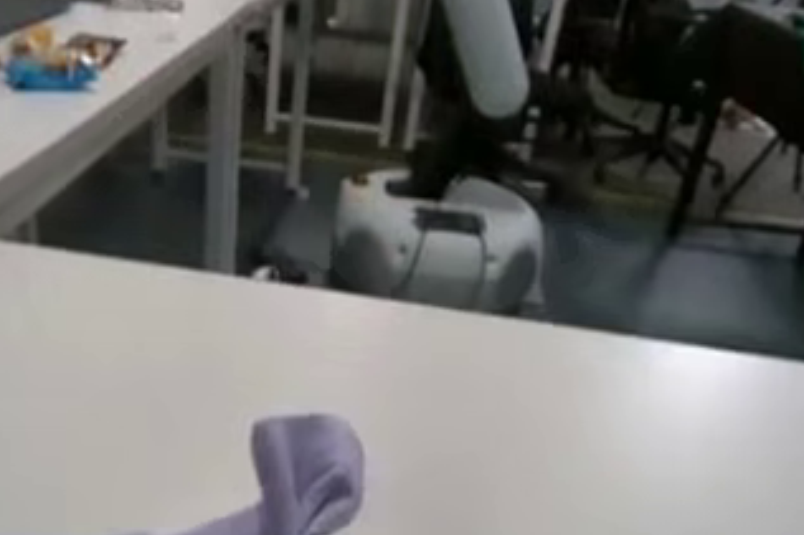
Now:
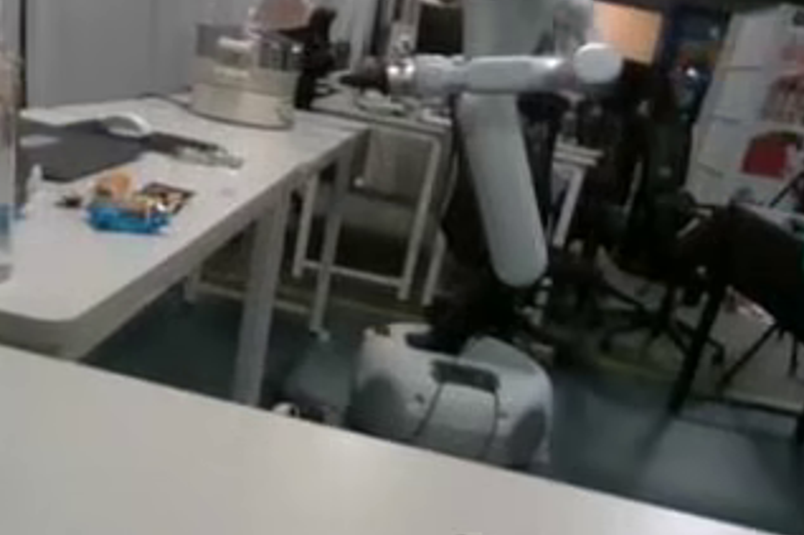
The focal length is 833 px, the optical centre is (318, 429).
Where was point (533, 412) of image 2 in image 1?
[523, 252]
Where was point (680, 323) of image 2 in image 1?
[677, 144]
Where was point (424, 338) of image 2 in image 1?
[404, 184]
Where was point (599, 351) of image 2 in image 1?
[593, 182]
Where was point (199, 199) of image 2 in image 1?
[132, 47]
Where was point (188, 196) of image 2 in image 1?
[120, 45]
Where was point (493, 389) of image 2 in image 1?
[479, 232]
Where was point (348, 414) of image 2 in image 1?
[331, 273]
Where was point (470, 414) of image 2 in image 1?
[457, 261]
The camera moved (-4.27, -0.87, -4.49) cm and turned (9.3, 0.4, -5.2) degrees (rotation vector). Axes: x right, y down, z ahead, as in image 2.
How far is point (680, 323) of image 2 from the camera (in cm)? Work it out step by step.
In image 1: (677, 144)
Lens distortion: small
Corrected for the turn = (677, 144) rotated by (-9.3, -0.4, 5.2) degrees = (674, 320)
Disparity in x = 674 − 680 = -6 px, too small to triangulate
Depth by eye ≈ 366.6 cm
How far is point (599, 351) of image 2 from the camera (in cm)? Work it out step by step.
In image 1: (593, 182)
Lens distortion: small
Corrected for the turn = (593, 182) rotated by (-9.3, -0.4, 5.2) degrees = (593, 348)
Disparity in x = 593 − 599 = -6 px, too small to triangulate
Depth by eye ≈ 356.7 cm
